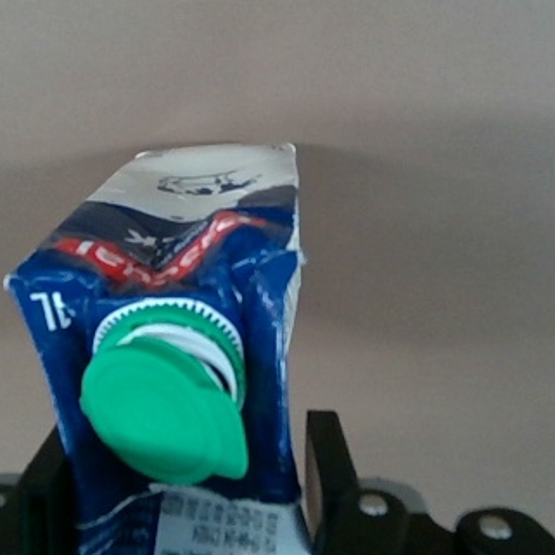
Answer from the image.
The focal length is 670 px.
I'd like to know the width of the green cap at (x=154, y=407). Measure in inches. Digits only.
1.4
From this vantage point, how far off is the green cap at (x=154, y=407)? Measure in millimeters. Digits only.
127
